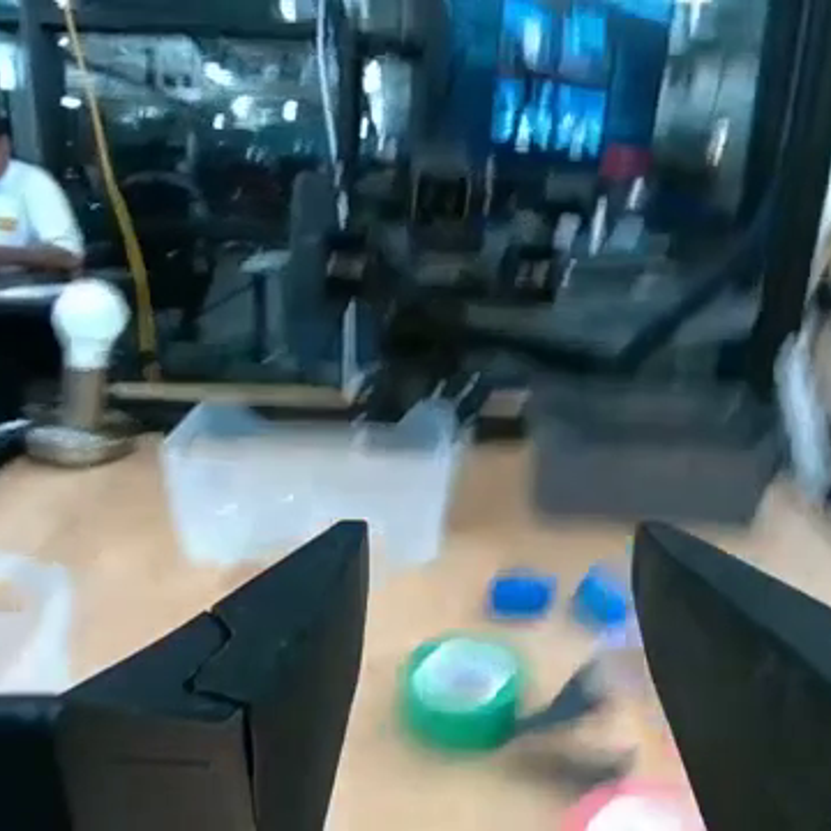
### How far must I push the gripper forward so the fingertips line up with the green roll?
approximately 21.1 centimetres

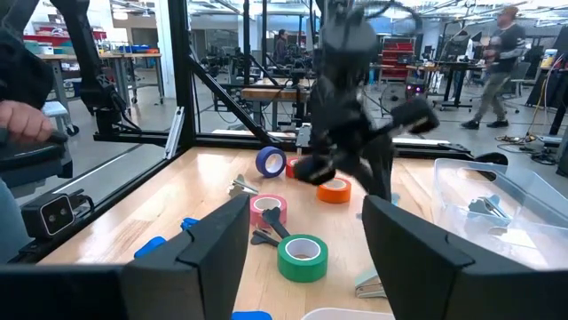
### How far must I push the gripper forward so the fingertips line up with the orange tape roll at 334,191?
approximately 35.1 centimetres

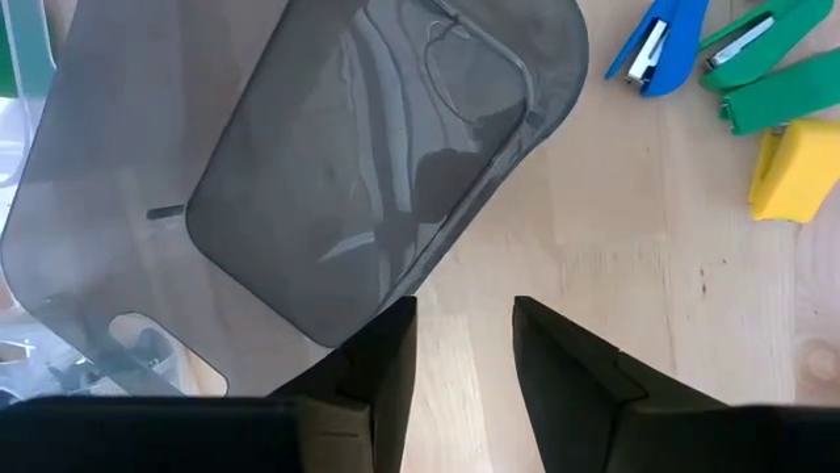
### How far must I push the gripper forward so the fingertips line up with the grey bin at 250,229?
approximately 12.2 centimetres

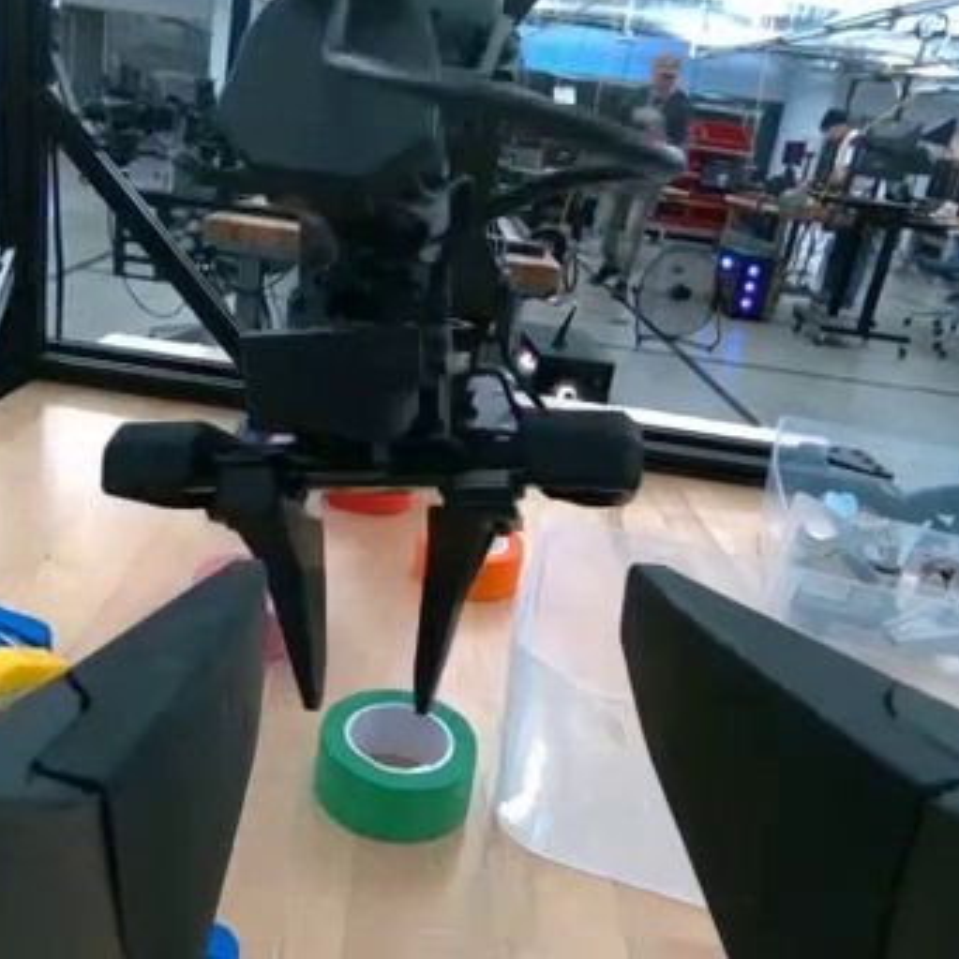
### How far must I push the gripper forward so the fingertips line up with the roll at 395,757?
approximately 19.4 centimetres

